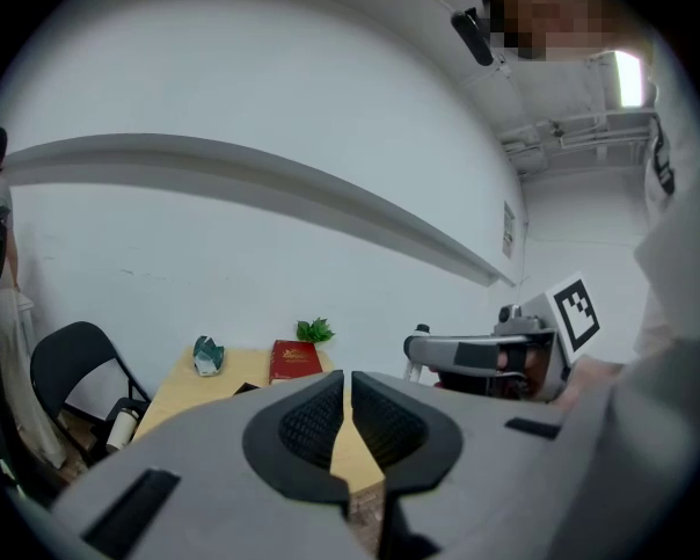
**How far is pixel <464, 259> from me, looking through this camera?**
Close to 133.2 centimetres.

**Is pixel <409, 261> more remote from the camera than pixel <293, 282>?**
yes

**Pixel <471, 233>: less than 300 centimetres from camera?**
yes

